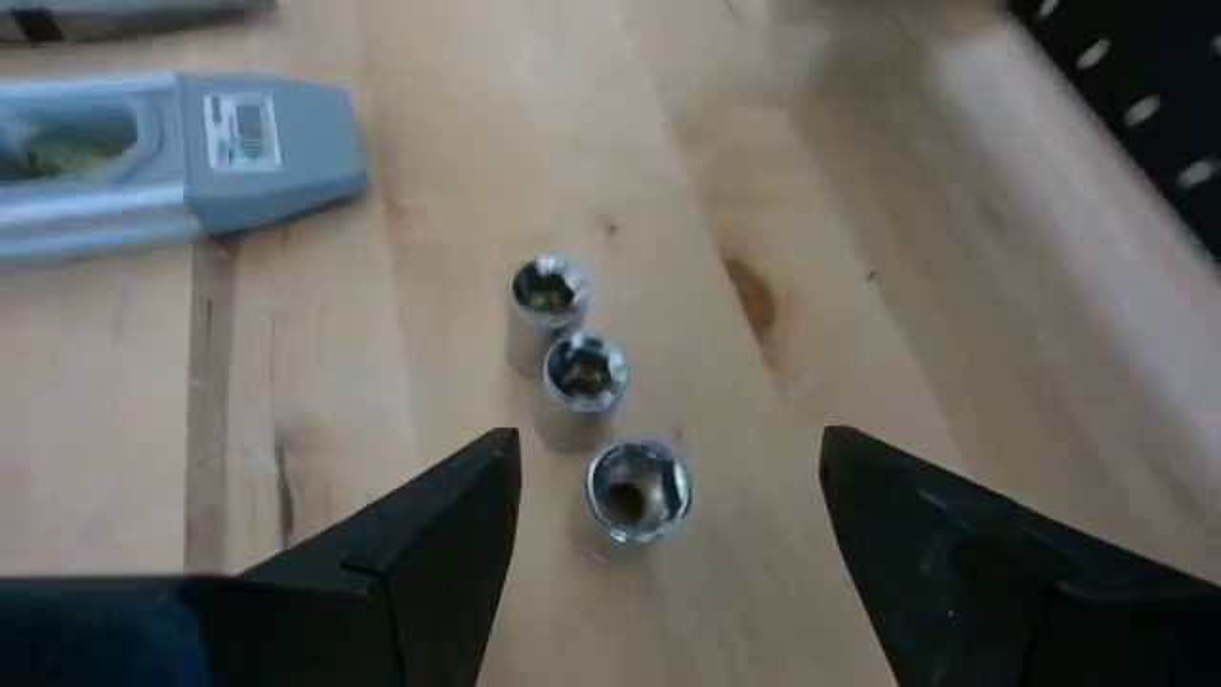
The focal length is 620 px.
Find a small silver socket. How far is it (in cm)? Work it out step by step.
Location: (548, 287)
Edge pixels: (510, 313), (582, 318)
Apparent size = sqrt((582 - 510)^2 + (318 - 313)^2) = 72 px
True size ≈ 1.5 cm
Distance = focal length * true size / apparent size = 620 * 1.5 / 72 = 12.9 cm
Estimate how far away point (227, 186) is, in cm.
13.9
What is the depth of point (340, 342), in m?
0.141
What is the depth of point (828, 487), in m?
0.103
